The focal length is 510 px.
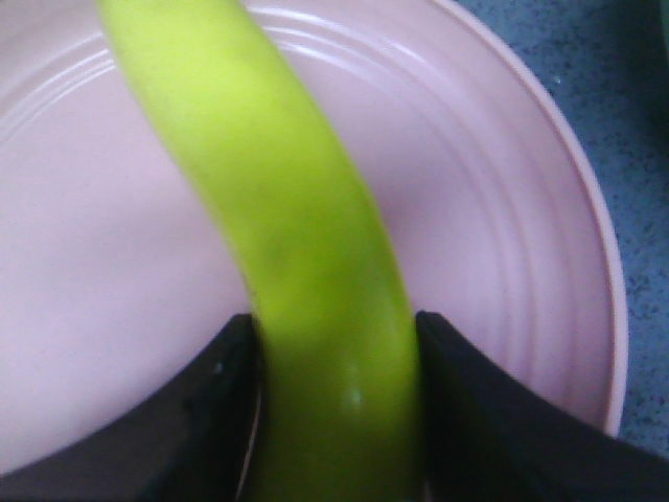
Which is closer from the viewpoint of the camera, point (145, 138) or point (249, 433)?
point (249, 433)

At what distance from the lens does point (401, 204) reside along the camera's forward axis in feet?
0.472

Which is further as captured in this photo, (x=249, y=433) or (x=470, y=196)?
(x=470, y=196)

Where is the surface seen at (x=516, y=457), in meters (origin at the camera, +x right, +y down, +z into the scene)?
(0.021, 0.027, 0.061)

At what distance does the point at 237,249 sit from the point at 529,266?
0.078 m

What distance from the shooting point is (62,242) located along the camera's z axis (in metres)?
0.143

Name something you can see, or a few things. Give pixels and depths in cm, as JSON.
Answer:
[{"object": "banana", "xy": [304, 261], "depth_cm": 10.4}, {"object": "pink plate", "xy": [492, 240], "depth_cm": 14.2}]

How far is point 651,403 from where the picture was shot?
0.147 meters

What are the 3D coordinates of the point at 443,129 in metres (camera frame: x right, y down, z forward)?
(0.031, -0.029, 0.150)

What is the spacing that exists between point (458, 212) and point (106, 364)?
103 millimetres

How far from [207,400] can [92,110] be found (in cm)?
11.0

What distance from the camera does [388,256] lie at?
0.113 meters

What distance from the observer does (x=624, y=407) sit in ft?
0.479

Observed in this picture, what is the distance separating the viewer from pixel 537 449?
6.3 cm

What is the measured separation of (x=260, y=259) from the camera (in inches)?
4.22

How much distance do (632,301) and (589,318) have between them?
0.032m

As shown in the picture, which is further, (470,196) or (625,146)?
(625,146)

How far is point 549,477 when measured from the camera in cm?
5.5
